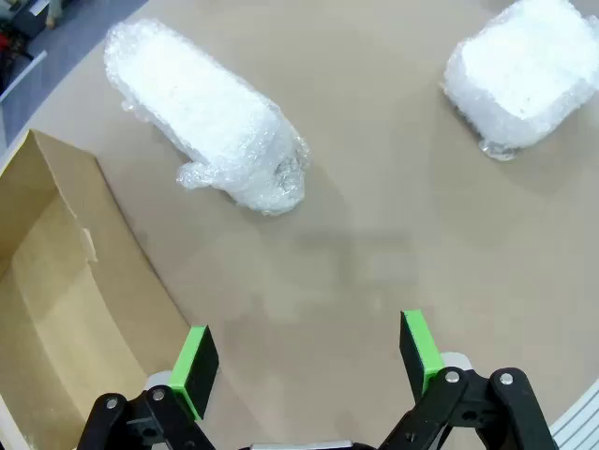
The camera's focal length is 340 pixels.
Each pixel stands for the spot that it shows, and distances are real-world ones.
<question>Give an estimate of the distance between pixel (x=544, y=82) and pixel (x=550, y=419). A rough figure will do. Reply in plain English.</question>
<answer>From pixel (x=544, y=82) to pixel (x=550, y=419) it is 27 centimeters.</answer>
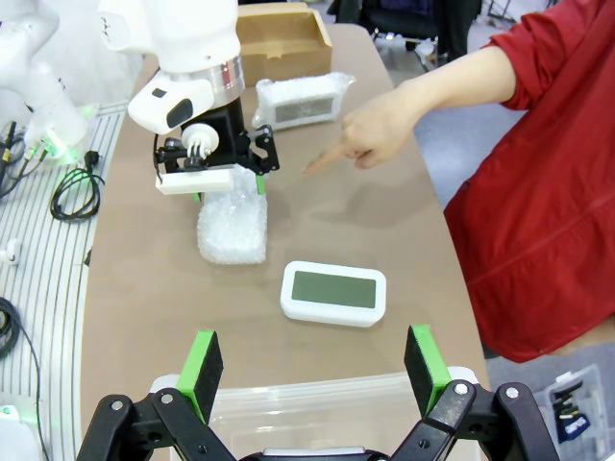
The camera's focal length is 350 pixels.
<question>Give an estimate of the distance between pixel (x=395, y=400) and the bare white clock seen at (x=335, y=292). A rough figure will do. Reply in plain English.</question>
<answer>From pixel (x=395, y=400) to the bare white clock seen at (x=335, y=292) it is 17 centimeters.</answer>
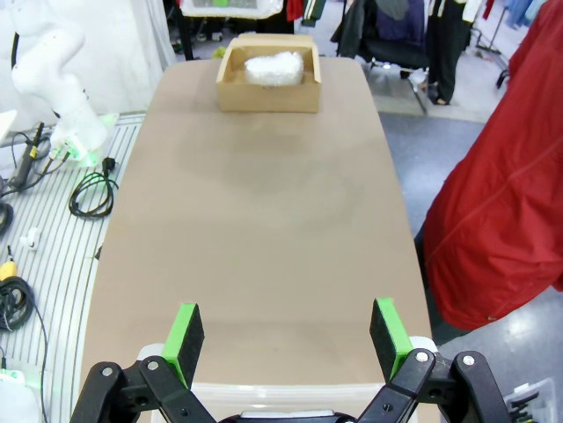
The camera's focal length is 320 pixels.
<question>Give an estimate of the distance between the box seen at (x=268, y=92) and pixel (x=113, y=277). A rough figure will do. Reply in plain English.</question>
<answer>From the box seen at (x=268, y=92) to pixel (x=113, y=277) it is 52 centimeters.</answer>
